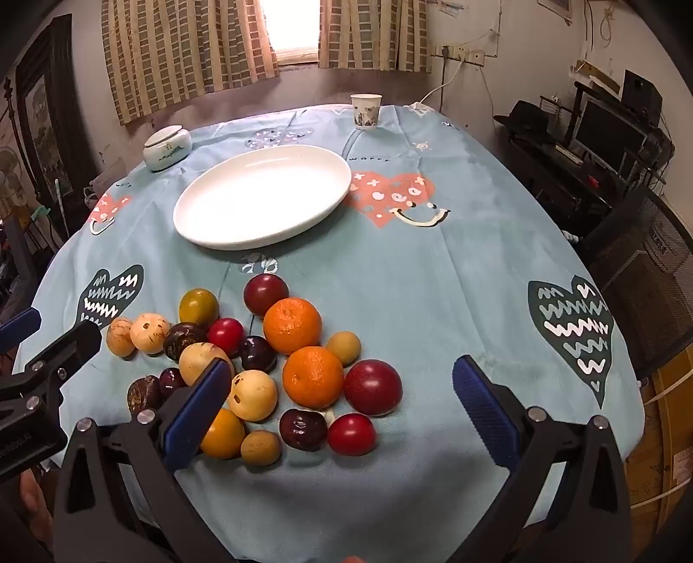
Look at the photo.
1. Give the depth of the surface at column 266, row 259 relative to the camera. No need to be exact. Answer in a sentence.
The distance between the lens and the surface at column 266, row 259 is 29 cm.
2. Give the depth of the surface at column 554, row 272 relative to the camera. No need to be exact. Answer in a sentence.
The distance between the lens and the surface at column 554, row 272 is 24 cm.
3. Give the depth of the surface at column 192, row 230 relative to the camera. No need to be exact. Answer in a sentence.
The distance between the lens and the surface at column 192, row 230 is 31 cm.
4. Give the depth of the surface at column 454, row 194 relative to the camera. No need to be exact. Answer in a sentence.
The distance between the lens and the surface at column 454, row 194 is 35 cm.
